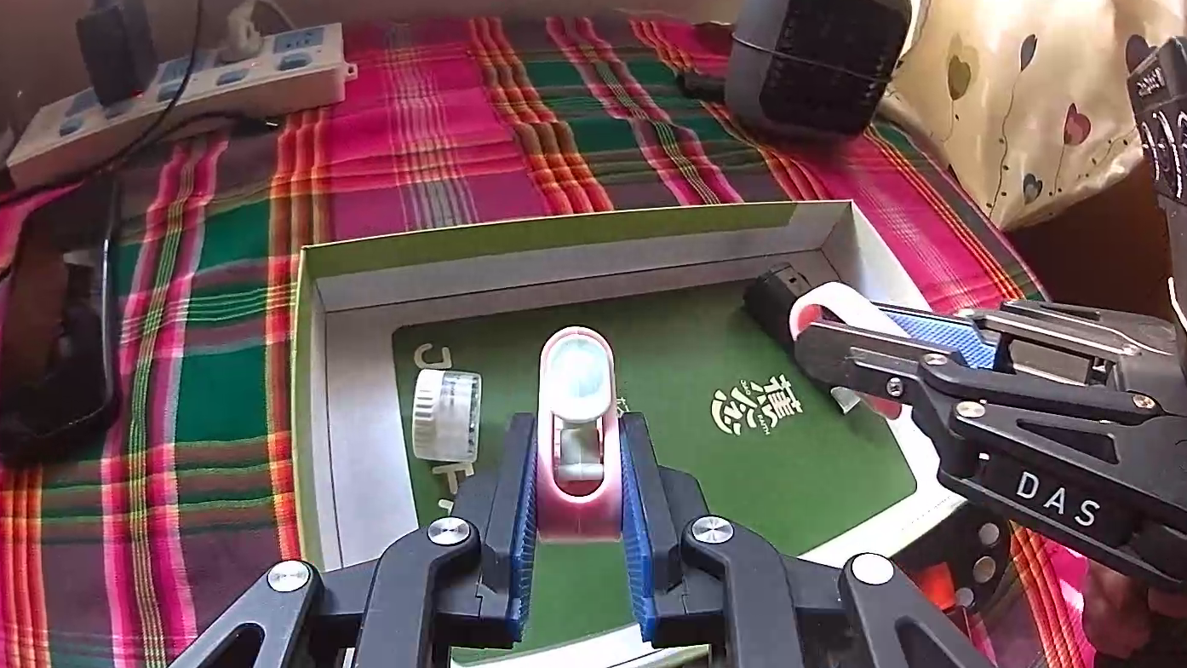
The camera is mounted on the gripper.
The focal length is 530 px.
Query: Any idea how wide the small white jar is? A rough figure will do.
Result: 19 millimetres
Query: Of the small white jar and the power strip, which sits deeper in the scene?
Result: the power strip
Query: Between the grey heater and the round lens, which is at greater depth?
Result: the grey heater
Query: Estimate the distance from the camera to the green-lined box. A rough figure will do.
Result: 172 millimetres
